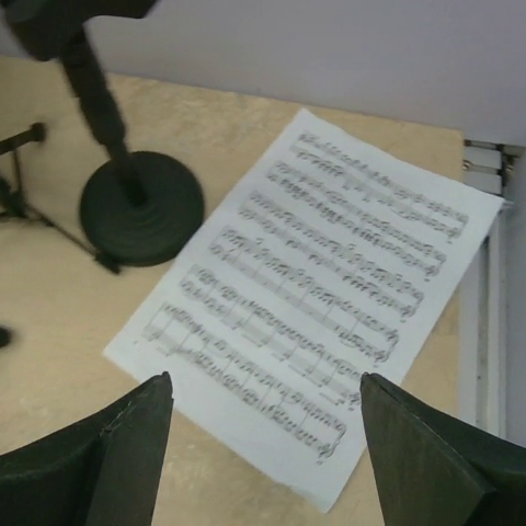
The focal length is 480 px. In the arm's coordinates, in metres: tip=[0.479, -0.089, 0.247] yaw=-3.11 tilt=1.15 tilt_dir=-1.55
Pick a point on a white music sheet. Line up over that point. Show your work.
White music sheet: pixel (298, 298)
Going straight down, the gripper lands at: (257, 441)
Error right in the image ≈ 0.033 m
Error up in the image ≈ 0.113 m
Image right, in the arm's axes = (cos(yaw), sin(yaw)) = (cos(-3.11), sin(-3.11)) = (-1.000, -0.032)
Image up, in the arm's axes = (-sin(yaw), cos(yaw)) = (0.032, -1.000)
Move = error right · image right + error up · image up = 0.033 · (-1.000, -0.032) + 0.113 · (0.032, -1.000) = (-0.029, -0.114) m
New position = tip + move = (0.479, -0.089) + (-0.029, -0.114) = (0.450, -0.203) m
Length of the move = √((-0.029)² + (-0.114)²) = 0.118 m
Already lined up (within 0.02 m)? 0.118 ≥ 0.02, so no
